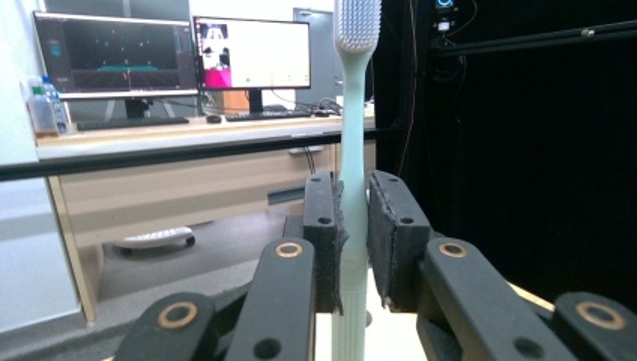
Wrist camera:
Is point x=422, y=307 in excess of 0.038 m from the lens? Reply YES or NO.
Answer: YES.
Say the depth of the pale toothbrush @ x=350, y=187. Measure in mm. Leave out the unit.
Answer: 106
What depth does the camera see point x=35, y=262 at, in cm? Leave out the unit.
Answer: 111.4
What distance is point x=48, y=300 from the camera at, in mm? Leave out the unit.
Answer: 1162
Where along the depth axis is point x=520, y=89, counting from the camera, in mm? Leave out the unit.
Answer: 1156
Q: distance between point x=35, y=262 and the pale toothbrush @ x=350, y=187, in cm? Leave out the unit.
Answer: 143.8
